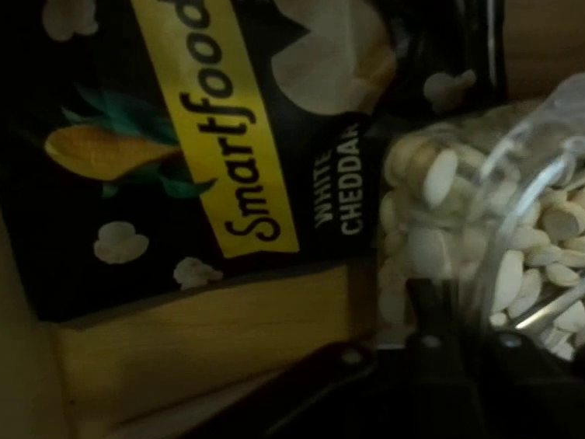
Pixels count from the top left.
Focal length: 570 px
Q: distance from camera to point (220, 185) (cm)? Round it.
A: About 18 cm.
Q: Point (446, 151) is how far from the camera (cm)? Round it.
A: About 15 cm.
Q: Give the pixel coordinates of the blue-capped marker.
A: Not in the image.
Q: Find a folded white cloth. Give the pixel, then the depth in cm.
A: Not in the image.
